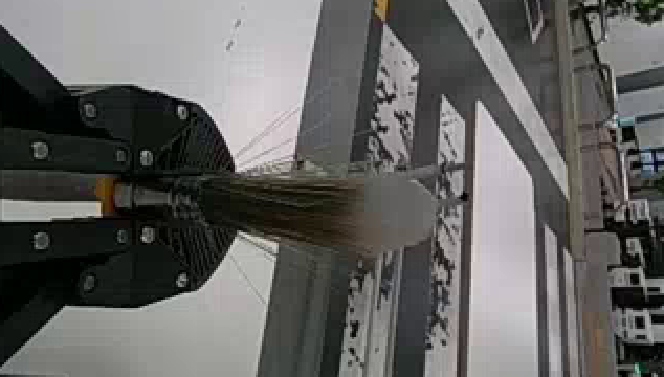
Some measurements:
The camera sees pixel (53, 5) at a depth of 17.1 inches.
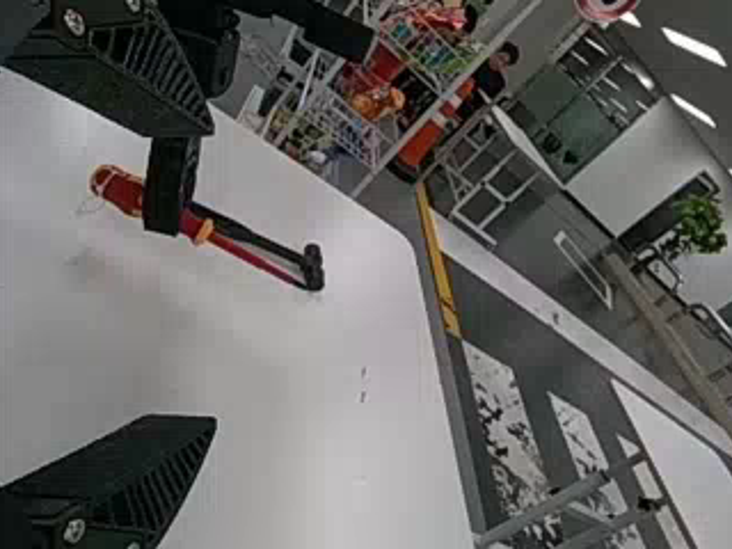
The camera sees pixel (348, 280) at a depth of 27.3 inches.
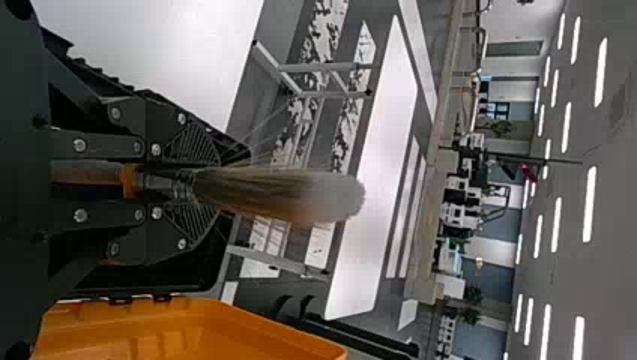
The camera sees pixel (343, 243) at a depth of 43.7 inches.
